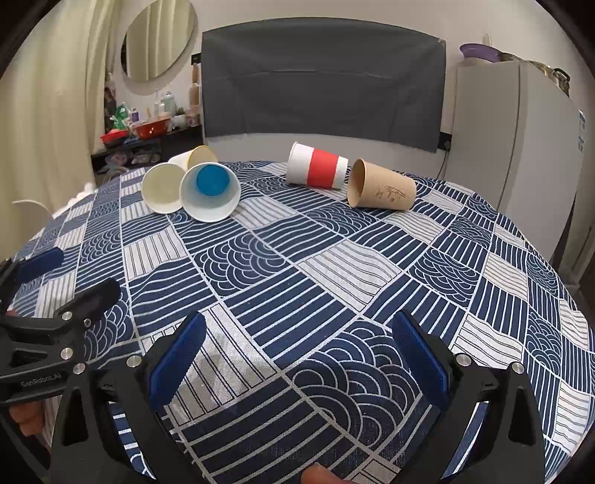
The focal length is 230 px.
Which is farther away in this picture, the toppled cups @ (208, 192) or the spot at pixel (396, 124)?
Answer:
The spot at pixel (396, 124)
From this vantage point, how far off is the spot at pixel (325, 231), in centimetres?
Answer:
About 25.7 centimetres
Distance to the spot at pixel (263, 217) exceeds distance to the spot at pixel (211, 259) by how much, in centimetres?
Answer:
About 6.8 centimetres
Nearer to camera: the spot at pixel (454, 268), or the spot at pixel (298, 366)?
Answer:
The spot at pixel (298, 366)
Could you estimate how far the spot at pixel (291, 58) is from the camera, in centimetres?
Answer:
About 74.7 centimetres
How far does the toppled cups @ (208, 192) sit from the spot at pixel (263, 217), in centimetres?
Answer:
About 10.5 centimetres
